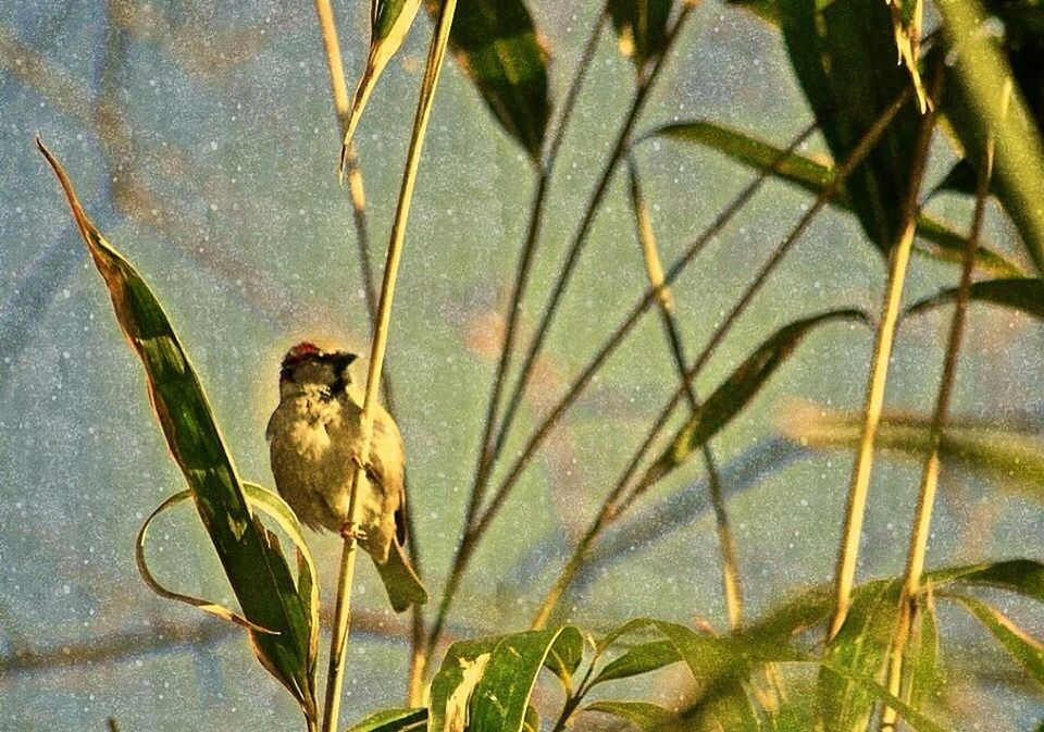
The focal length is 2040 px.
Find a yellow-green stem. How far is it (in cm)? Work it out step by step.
Location: (880, 376)
Edges: (832, 637), (936, 72)
Apparent size = √((936 - 832)² + (637 - 72)²) = 574 px
Real size ≈ 24.2 cm
Depth = focal length · real size / apparent size = 2040 · 24.2 / 574 = 86.0 cm
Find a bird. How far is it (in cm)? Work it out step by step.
Location: (335, 461)
Edges: (289, 350), (407, 607)
Apparent size = √((407 - 289)² + (607 - 350)²) = 283 px
Real size ≈ 15.4 cm
Depth = focal length · real size / apparent size = 2040 · 15.4 / 283 = 111.0 cm
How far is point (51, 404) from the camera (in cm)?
115.7
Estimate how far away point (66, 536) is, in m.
1.15
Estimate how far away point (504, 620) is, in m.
1.11
